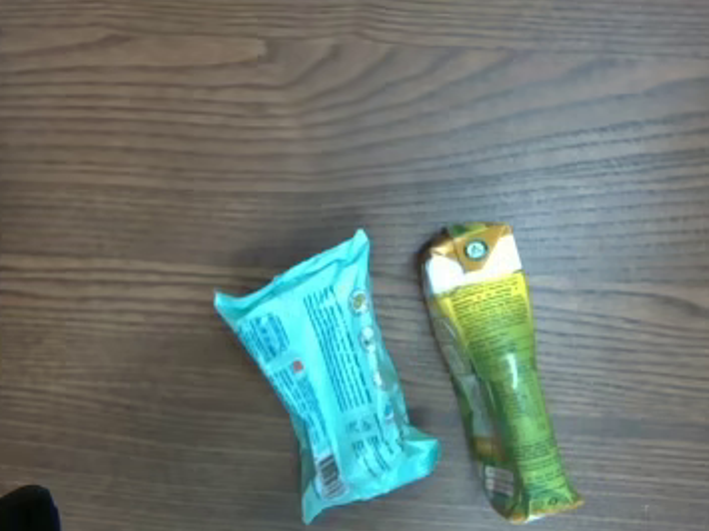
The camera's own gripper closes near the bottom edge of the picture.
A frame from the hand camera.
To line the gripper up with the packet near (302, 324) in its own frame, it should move 4.2 centimetres to the left and 7.9 centimetres down.
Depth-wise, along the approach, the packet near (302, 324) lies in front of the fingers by 20.7 centimetres.
